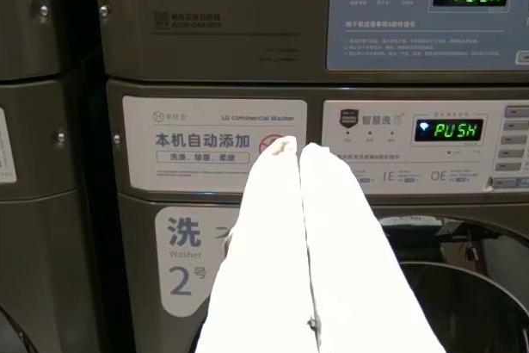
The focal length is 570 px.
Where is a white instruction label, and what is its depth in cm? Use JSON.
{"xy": [198, 138], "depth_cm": 59.1}
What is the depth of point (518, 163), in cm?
60.1
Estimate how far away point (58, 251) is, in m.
0.675
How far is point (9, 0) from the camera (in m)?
0.546
